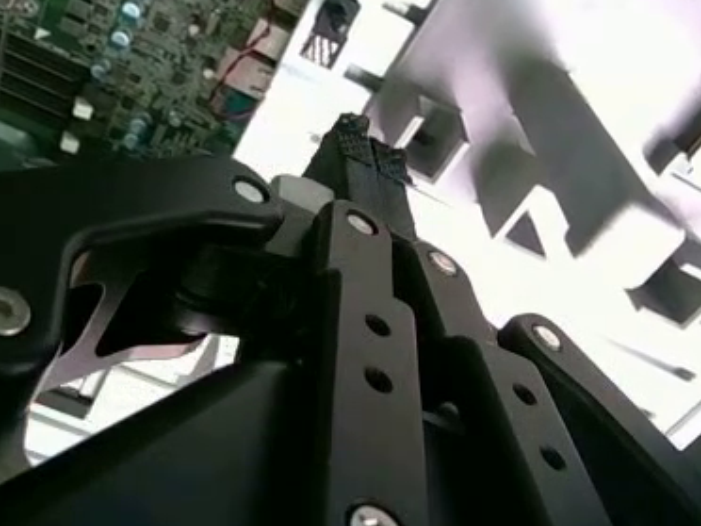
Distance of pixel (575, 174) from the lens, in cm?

around 30.0 cm

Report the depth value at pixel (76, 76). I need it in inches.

around 13.6 in

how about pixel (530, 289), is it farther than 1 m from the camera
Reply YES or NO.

NO

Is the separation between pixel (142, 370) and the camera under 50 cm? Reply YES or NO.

YES

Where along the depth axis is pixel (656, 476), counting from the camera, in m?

around 0.099 m

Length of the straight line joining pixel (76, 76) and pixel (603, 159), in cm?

around 23.9 cm

